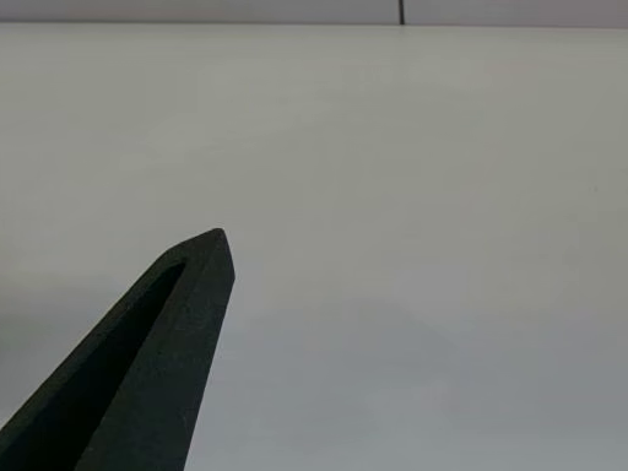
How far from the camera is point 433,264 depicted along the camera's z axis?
1.423 feet

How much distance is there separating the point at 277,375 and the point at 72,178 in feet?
0.798

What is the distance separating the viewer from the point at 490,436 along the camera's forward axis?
332 millimetres

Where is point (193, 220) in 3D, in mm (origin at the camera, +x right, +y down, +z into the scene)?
(-69, -8, 497)

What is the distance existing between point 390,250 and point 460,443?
0.471 ft

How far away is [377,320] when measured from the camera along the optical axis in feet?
1.319

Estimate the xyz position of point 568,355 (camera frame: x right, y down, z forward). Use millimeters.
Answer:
(122, 57, 364)

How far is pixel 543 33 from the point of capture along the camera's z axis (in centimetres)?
67.3

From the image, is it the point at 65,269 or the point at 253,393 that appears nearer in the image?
the point at 253,393

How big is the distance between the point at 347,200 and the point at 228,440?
0.191m

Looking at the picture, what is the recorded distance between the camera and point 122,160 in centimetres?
56.5

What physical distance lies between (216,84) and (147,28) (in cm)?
14.2

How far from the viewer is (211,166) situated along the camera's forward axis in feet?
1.793

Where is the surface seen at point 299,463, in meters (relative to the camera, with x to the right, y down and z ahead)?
(-0.005, 0.096, 0.335)

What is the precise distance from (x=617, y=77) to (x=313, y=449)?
1.339ft

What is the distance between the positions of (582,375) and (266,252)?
193mm

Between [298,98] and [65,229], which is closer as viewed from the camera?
[65,229]

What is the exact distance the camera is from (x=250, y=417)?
361 mm

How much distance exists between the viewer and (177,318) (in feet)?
0.337

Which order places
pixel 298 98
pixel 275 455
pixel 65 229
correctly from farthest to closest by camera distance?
pixel 298 98
pixel 65 229
pixel 275 455

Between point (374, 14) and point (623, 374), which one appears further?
point (374, 14)

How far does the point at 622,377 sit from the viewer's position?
13.69 inches

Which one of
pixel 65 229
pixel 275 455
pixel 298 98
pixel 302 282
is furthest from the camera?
pixel 298 98
